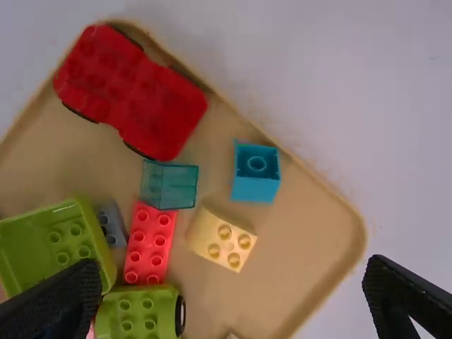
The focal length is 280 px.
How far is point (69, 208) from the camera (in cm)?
18.7
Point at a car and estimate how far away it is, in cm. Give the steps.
Location: (107, 81)
Opposite edges: (68, 53), (190, 133)
Apparent size = √((190 − 68)² + (133 − 53)²) = 146 px
Physical size ≈ 9.9 cm
Depth = focal length × physical size / apparent size = 280 × 9.9 / 146 = 19.0 cm
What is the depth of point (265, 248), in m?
0.226
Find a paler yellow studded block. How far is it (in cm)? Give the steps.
Location: (215, 238)
Opposite edges: (190, 225), (249, 252)
Apparent size = √((249 − 190)² + (252 − 225)²) = 65 px
Physical size ≈ 5.0 cm
Depth = focal length × physical size / apparent size = 280 × 5.0 / 65 = 21.5 cm
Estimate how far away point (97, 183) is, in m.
0.215
